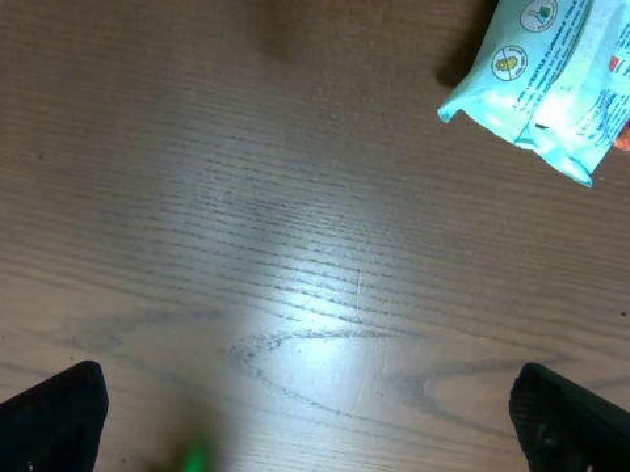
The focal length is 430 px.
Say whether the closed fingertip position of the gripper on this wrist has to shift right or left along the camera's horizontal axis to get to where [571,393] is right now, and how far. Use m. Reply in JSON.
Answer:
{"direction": "right", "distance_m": 0.049}

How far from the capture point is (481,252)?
0.240m

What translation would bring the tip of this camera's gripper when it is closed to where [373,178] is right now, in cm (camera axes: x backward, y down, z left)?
(-12.6, -6.3, -3.3)

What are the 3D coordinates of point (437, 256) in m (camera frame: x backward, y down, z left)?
(-0.241, 0.011, -0.069)

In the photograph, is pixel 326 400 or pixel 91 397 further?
pixel 326 400

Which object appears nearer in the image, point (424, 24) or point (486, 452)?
point (424, 24)

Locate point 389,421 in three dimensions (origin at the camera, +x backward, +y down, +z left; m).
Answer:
(-0.297, 0.129, -0.052)

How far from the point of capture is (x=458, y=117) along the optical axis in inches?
8.18

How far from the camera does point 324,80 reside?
201mm

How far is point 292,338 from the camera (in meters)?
0.267

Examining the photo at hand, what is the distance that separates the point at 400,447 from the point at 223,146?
245 mm

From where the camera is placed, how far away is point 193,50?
0.195 meters

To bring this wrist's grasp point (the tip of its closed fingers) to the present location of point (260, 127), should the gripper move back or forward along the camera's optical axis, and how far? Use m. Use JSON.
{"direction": "forward", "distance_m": 0.115}

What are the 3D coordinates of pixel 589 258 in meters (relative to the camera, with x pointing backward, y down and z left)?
(-0.241, 0.013, -0.154)

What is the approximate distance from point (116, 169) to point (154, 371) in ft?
0.455

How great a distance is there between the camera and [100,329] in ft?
0.868

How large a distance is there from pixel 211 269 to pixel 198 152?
0.069 m

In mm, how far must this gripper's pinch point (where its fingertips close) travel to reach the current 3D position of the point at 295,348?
179

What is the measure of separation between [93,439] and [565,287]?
24.9 cm

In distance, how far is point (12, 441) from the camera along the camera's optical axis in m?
0.070

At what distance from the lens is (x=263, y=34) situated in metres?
0.192

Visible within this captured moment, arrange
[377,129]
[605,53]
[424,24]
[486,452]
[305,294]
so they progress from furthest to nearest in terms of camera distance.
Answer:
[486,452], [305,294], [377,129], [424,24], [605,53]

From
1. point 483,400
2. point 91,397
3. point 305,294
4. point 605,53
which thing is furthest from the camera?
point 483,400

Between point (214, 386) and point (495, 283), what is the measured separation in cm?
19.0

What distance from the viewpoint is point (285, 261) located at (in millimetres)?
243

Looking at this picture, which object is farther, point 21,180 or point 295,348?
point 295,348

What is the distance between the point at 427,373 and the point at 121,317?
0.197 m
